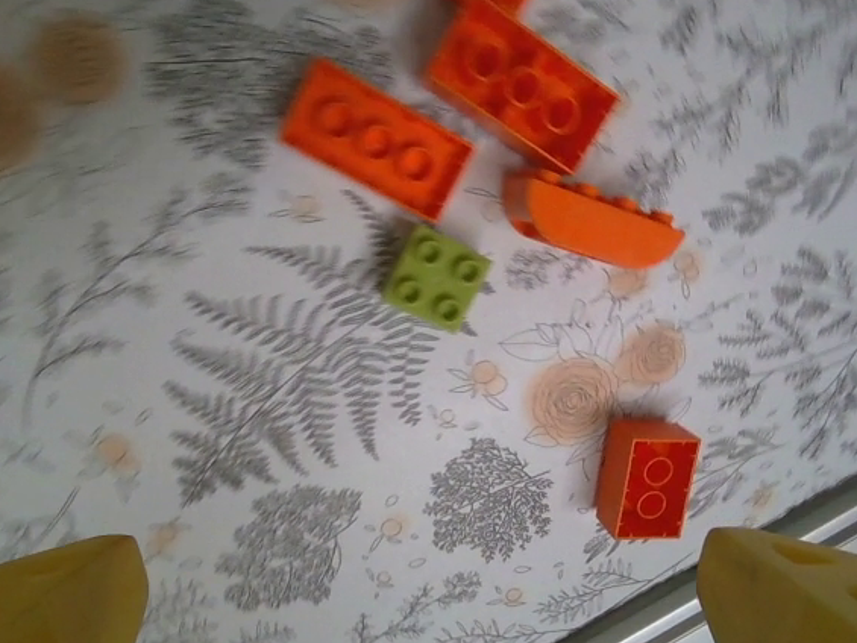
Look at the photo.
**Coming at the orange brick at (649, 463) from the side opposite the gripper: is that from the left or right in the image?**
Right.

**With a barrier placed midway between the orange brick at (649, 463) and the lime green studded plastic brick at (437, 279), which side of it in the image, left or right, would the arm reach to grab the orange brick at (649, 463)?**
Right.

